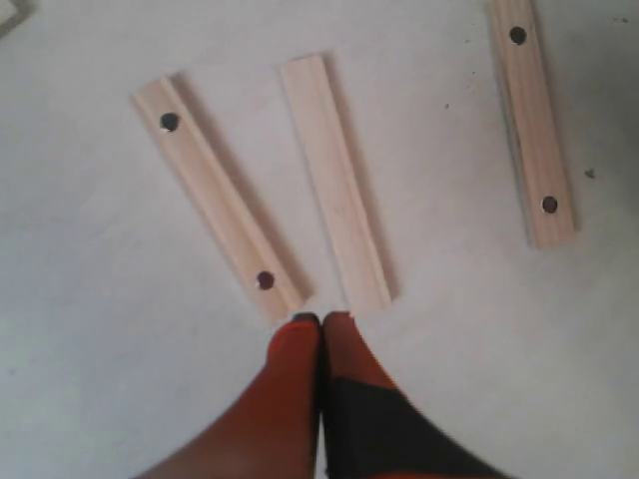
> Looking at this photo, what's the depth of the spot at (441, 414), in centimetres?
21.2 cm
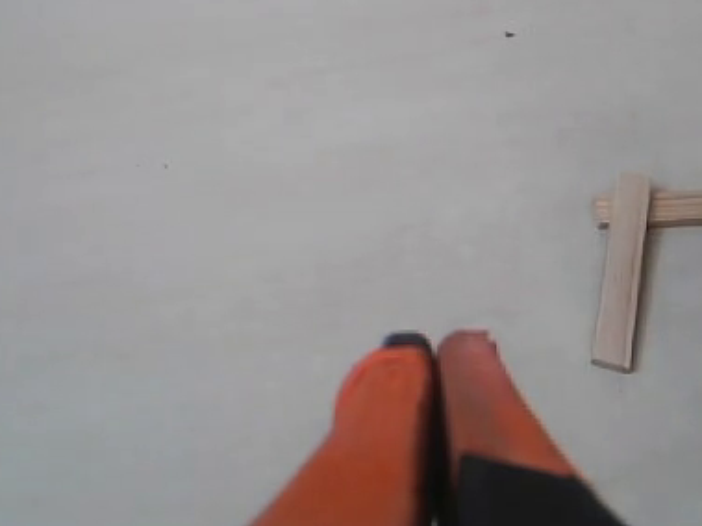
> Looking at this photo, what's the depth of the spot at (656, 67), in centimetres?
53.8 cm
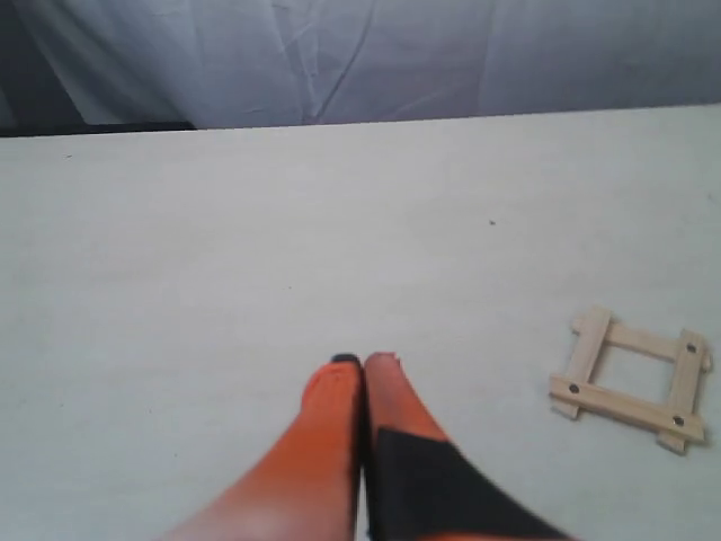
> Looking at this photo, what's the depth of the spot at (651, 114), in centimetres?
74.8 cm
